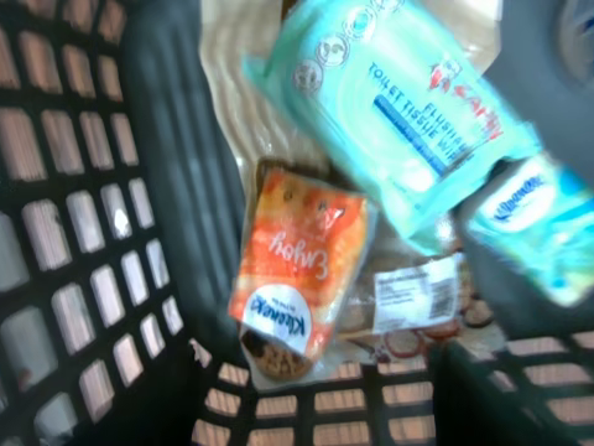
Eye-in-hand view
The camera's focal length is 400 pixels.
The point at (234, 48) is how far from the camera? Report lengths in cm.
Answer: Depth: 20.4 centimetres.
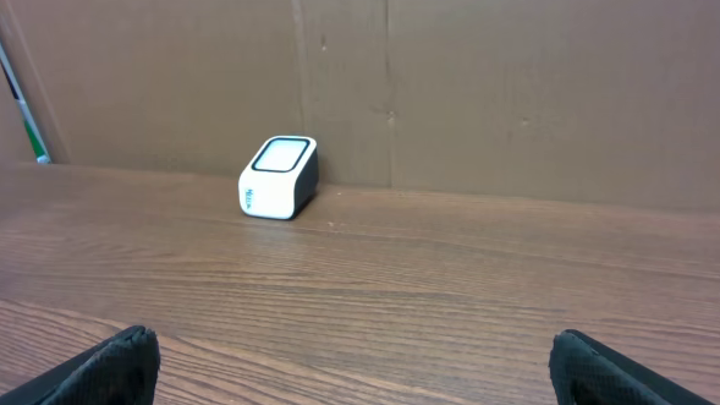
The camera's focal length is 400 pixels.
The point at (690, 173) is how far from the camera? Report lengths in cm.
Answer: Depth: 51.0 centimetres.
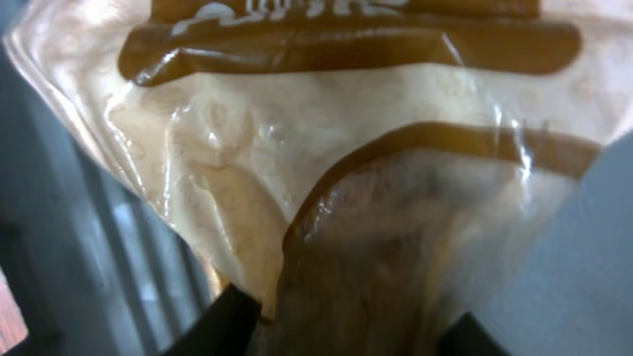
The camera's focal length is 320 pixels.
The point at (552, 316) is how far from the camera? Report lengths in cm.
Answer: Depth: 9.8 centimetres.
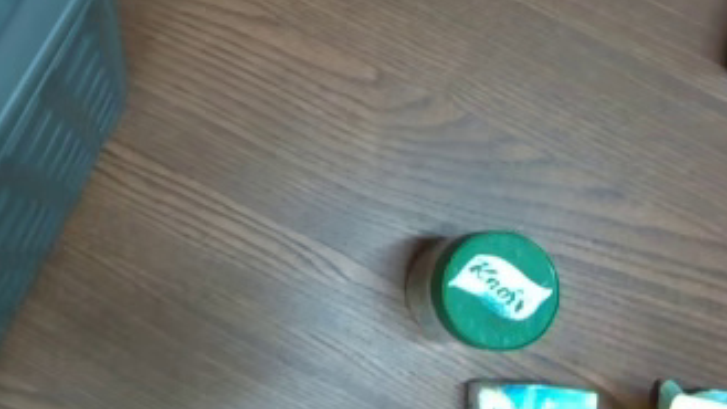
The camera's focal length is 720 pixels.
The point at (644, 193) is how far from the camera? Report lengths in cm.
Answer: Depth: 51.2 centimetres.
